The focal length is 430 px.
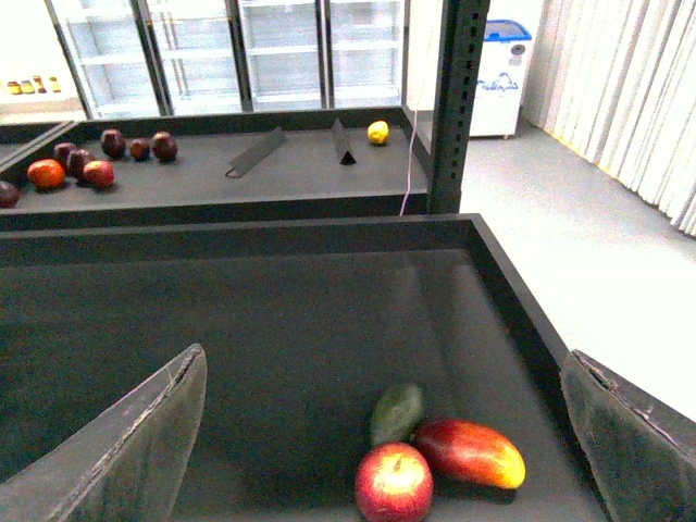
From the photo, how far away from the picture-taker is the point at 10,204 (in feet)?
3.446

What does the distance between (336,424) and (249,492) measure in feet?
0.422

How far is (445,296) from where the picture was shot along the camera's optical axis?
2.531ft

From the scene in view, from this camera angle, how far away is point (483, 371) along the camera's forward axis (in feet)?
2.047

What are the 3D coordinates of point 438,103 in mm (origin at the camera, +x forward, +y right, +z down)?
(787, 165, -297)

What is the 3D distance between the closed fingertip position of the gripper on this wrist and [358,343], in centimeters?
58.3

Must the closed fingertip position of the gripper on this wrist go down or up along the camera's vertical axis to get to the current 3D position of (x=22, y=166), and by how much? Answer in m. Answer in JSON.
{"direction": "up", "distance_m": 0.297}

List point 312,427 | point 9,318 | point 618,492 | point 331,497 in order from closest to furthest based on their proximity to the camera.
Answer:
point 618,492 < point 331,497 < point 312,427 < point 9,318

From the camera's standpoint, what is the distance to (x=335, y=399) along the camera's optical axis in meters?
0.582

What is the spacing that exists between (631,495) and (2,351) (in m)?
0.842

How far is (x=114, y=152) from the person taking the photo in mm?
1351

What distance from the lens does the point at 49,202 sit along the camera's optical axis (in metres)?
1.103

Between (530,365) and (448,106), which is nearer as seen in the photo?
(530,365)

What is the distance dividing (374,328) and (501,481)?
0.305 metres

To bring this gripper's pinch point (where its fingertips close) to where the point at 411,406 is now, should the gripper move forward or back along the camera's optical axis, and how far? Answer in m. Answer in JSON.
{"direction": "forward", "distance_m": 0.412}

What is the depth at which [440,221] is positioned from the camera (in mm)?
854

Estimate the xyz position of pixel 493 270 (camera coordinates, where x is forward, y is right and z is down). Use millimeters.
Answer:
(751, 252, 7)

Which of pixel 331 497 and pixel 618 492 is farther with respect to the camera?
pixel 331 497

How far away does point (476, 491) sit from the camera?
473 millimetres

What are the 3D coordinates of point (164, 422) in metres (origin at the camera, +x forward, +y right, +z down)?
(0.079, -0.034, 0.029)

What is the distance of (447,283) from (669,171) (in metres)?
2.269

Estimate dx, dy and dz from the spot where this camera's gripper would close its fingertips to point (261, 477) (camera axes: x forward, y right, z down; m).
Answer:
(0.392, -0.107, 0.220)

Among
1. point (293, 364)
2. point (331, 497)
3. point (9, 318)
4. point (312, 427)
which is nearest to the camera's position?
point (331, 497)

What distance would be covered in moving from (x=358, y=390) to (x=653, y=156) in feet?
8.696

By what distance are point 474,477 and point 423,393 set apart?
0.476 feet

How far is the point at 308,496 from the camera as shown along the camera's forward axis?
47.3cm

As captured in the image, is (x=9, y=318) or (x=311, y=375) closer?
(x=311, y=375)
